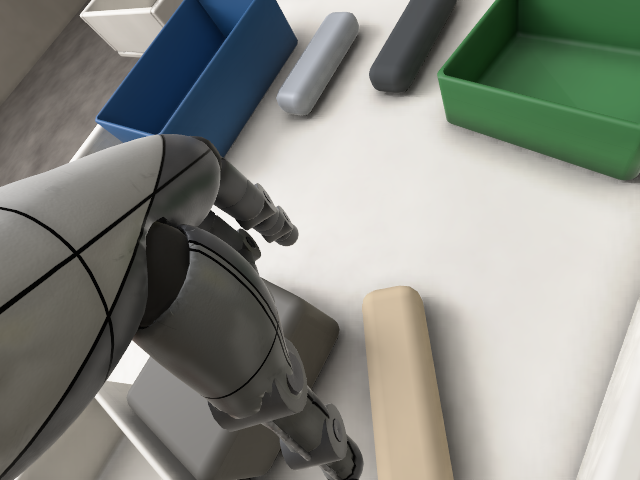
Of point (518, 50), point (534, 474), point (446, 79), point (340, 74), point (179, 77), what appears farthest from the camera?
point (179, 77)

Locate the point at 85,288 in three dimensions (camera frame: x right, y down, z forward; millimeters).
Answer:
(-38, 8, 61)

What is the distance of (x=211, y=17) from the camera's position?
34.13 inches

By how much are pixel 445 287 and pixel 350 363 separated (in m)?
0.147

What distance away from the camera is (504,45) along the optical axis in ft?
1.814

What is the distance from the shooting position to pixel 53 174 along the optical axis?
7.6 centimetres

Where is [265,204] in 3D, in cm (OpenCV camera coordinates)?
(-2.5, -1.7, 17.7)

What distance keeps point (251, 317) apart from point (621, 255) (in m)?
0.445

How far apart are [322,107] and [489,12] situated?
0.959 feet

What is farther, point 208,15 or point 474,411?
point 208,15

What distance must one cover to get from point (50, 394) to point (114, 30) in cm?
227.0

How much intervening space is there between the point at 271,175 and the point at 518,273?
0.415m

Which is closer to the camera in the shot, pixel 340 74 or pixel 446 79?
pixel 446 79

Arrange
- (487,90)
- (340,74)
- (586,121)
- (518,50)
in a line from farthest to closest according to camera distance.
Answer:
(340,74) → (518,50) → (487,90) → (586,121)

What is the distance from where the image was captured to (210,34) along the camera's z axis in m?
0.883

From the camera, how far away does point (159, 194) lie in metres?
0.089

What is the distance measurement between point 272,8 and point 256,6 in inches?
1.59

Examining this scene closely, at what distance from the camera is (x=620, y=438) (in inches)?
10.58

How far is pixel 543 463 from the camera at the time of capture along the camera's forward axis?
1.145 ft

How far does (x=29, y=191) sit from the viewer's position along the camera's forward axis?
6.7cm

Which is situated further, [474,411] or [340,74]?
[340,74]

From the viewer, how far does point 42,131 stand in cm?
318.8

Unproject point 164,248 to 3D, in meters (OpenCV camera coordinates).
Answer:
(-0.033, 0.002, 0.081)
